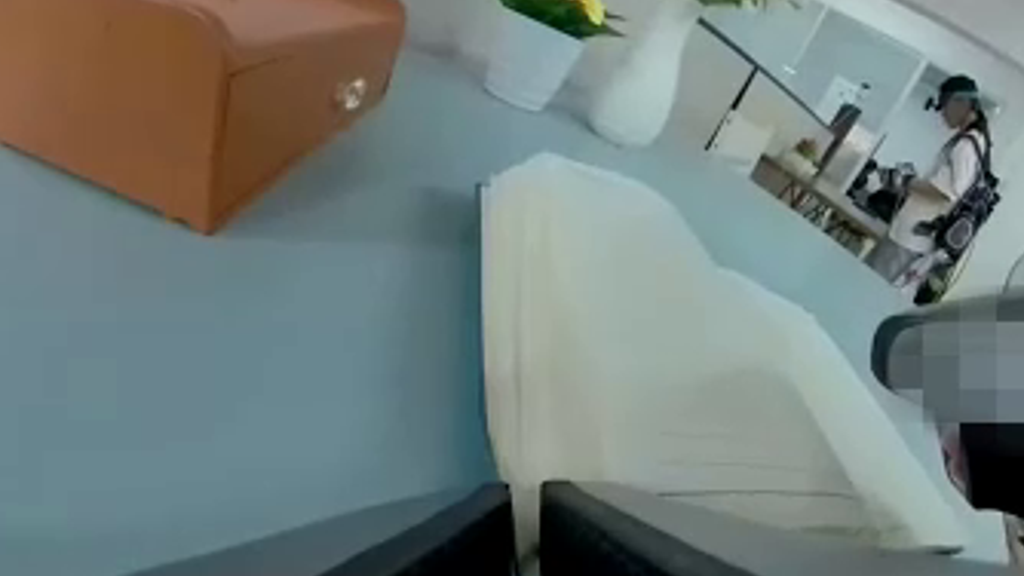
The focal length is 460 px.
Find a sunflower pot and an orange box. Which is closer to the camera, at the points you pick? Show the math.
Sunflower pot: at (531, 56), depth: about 49.0 cm
Orange box: at (164, 78), depth: about 13.1 cm
Compare the depths: 13.1 < 49.0
Answer: orange box
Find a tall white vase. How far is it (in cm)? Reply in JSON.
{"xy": [636, 105], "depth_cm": 55.3}
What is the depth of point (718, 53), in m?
1.130
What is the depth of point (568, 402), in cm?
15.1
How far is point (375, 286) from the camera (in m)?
0.182
